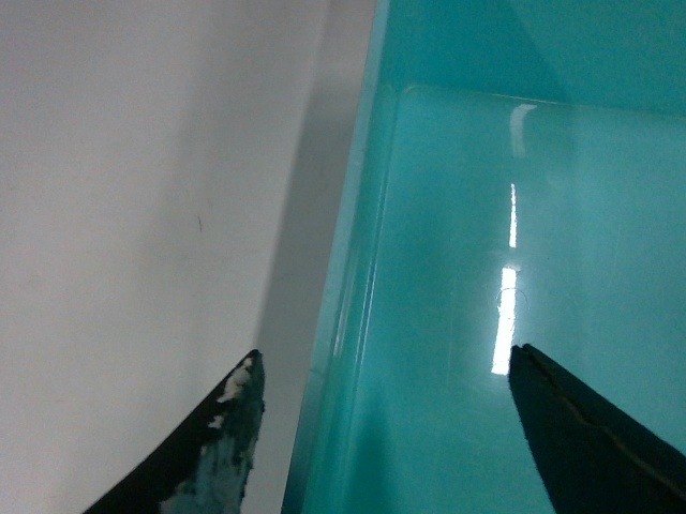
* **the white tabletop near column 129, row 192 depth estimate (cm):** 21
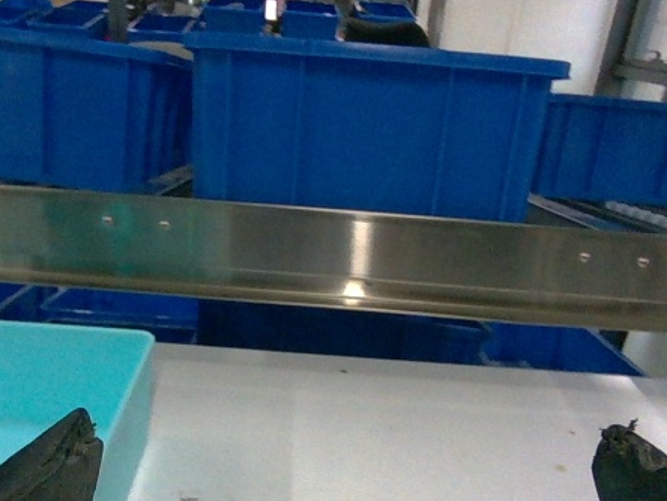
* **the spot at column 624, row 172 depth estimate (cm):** 109
